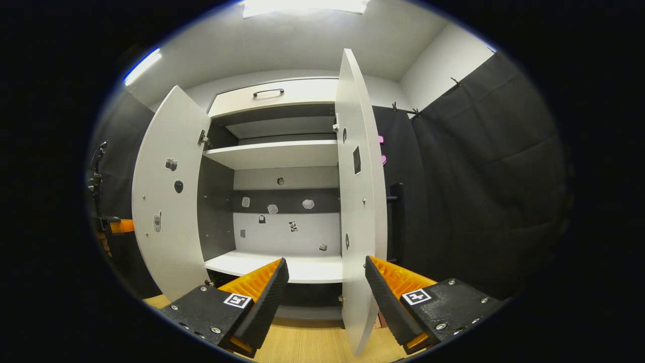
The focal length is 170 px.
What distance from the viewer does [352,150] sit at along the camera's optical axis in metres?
0.16

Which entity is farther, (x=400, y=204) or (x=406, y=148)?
(x=406, y=148)

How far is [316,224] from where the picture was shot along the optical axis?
1.477 feet

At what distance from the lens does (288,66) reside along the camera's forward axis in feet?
3.45

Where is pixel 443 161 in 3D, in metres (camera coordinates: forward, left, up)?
(0.511, -0.479, 0.109)

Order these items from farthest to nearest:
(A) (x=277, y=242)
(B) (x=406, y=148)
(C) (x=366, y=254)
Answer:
(B) (x=406, y=148)
(A) (x=277, y=242)
(C) (x=366, y=254)

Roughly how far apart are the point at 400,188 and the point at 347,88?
145 millimetres

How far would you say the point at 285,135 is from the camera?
1.512 feet

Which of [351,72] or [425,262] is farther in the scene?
[425,262]

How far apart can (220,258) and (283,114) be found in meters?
0.44

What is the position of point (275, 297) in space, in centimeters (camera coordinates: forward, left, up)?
(8.1, 3.3, -8.6)

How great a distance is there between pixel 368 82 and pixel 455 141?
3.640ft

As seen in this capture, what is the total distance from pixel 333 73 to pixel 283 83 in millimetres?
1210

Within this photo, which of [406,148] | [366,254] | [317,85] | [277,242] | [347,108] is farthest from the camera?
[406,148]

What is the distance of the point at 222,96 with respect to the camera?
299 millimetres

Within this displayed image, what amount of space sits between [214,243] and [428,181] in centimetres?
80.7

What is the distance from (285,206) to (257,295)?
1.271 feet

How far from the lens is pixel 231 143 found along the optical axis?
1.340 ft

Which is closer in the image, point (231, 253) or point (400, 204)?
point (400, 204)

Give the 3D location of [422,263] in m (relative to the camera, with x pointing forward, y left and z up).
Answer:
(0.515, -0.420, -0.378)

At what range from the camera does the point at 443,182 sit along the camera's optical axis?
0.51 m

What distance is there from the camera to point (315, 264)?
357 mm

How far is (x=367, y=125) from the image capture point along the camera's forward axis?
115mm
